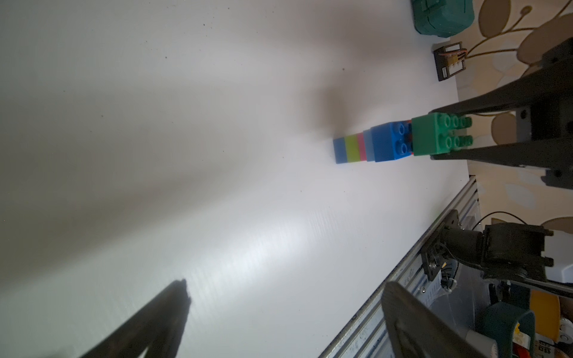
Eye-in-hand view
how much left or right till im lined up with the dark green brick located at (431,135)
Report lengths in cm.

right by 12.7

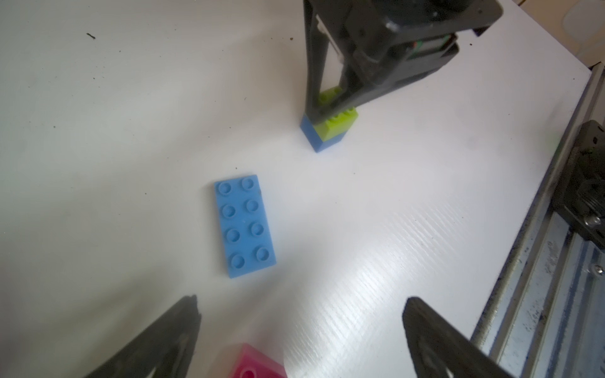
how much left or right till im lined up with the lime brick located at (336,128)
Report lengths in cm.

right by 3.0

